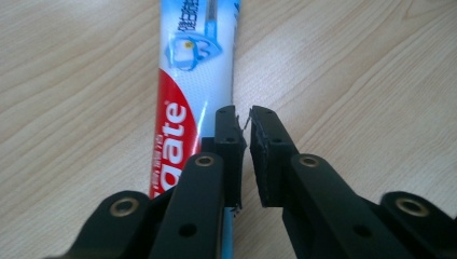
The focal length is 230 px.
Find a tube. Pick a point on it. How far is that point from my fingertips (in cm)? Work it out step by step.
Where the fingertips would meet: pixel (249, 133), depth ≈ 11.2 cm
Tube: pixel (198, 22), depth ≈ 14.0 cm
Forward = object depth − fingertip depth = 14.0 − 11.2 = 2.8 cm
Right of the fingertips ≈ -2.8 cm
Down from the fingertips ≈ -6.6 cm
Straight-line distance = √(forward² + right² + down²) = √(2.8² + (-2.8)² + (-6.6)²) = 7.7 cm
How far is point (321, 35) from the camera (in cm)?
16.8
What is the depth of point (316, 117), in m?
0.147
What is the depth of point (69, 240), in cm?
12.1
